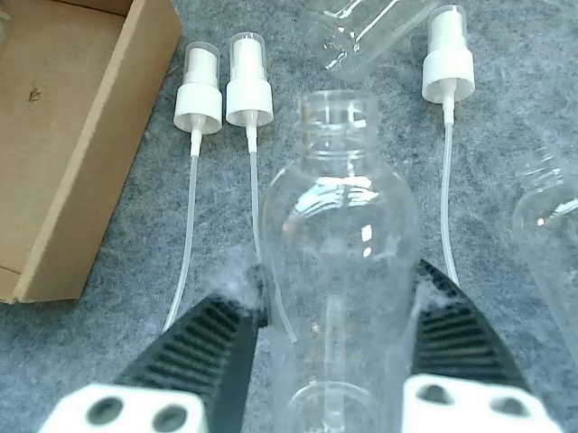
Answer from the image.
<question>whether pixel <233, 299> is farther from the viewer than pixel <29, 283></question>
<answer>no</answer>
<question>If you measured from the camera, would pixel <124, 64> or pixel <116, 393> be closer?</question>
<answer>Pixel <116, 393>, it seems.</answer>
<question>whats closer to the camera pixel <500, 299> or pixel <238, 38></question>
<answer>Should be pixel <500, 299>.</answer>
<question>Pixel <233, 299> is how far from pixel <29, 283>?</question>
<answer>About 96 mm, straight-line.</answer>
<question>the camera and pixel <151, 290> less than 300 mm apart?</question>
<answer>yes</answer>
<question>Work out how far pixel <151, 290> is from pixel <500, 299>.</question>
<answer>roughly 161 mm</answer>
